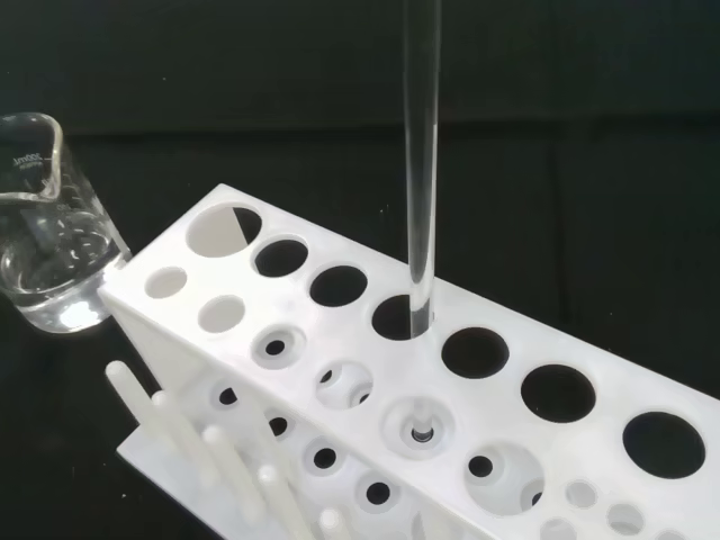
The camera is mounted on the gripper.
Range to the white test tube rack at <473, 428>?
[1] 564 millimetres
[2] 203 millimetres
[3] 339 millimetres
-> 2
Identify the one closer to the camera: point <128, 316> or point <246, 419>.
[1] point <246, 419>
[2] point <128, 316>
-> 2
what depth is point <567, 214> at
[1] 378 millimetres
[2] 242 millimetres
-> 1
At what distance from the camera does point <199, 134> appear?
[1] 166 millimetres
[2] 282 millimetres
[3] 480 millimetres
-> 3
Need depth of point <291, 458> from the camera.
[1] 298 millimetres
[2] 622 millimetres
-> 1
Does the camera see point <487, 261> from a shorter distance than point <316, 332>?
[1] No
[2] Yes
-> 1
